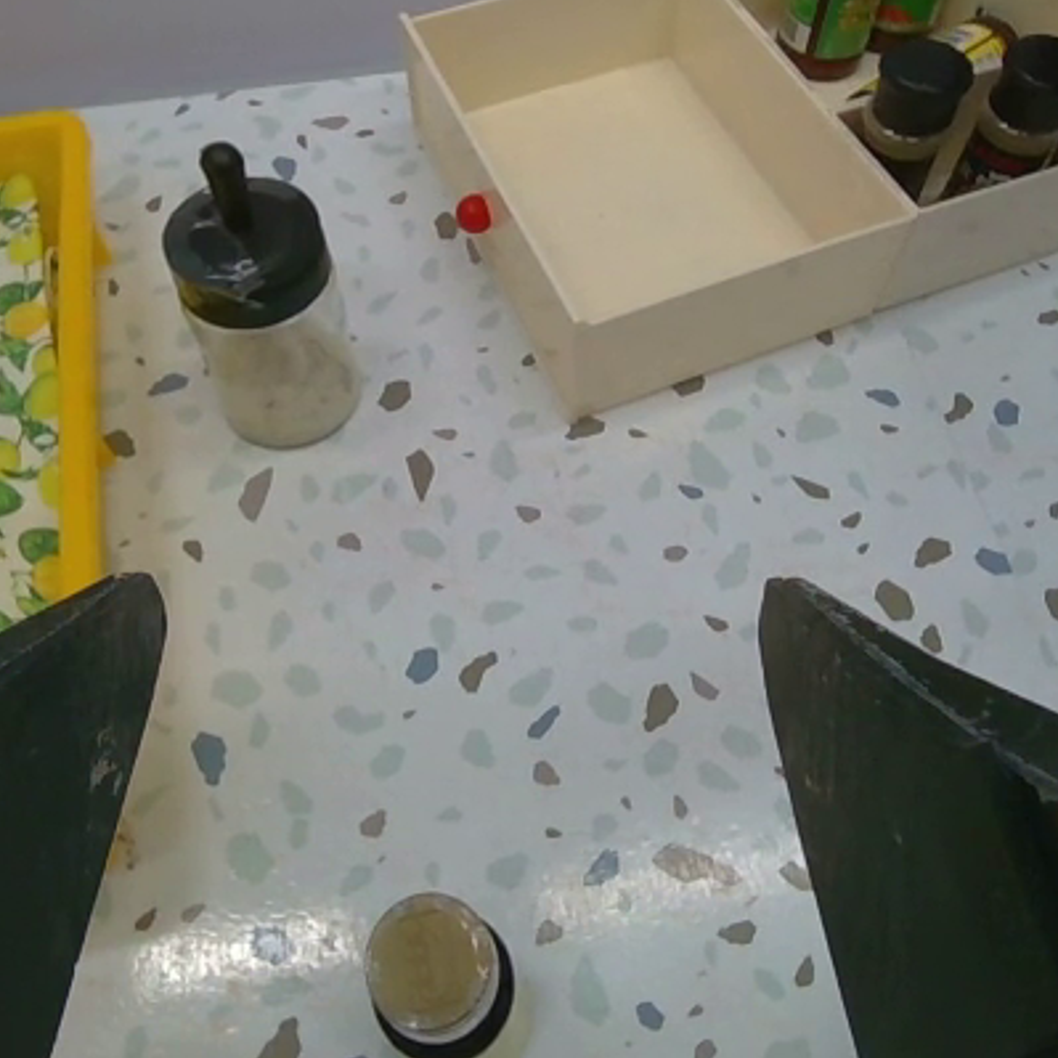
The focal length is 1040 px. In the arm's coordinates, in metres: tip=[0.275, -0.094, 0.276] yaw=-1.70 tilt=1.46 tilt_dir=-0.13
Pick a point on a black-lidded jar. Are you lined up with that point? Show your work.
Black-lidded jar: pixel (1048, 72)
Where the gripper would land if lowered vertically: (503, 934)
Gap right in the picture ≈ 0.245 m
Gap up in the picture ≈ 0.326 m
Picture right, in the arm's axes = (cos(yaw), sin(yaw)) = (cos(-1.70), sin(-1.70)) = (-0.129, -0.992)
Picture up, in the arm's axes = (-sin(yaw), cos(yaw)) = (0.992, -0.129)
Move = gap right * picture right + gap up * picture up = 0.245 * (-0.129, -0.992) + 0.326 * (0.992, -0.129) = (0.292, -0.285) m
New position = tip + move = (0.275, -0.094) + (0.292, -0.285) = (0.567, -0.379) m
Length of the move = sqrt(0.292^2 + (-0.285)^2) = 0.408 m
Lined up (within 0.02 m)? 0.408 >= 0.02, so no
